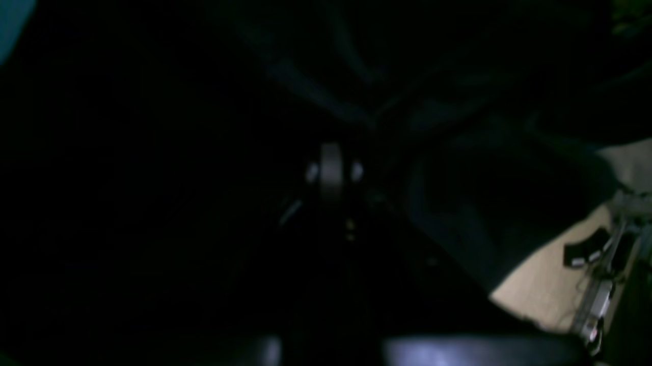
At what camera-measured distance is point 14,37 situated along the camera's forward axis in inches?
3.31

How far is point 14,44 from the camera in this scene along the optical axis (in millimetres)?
83
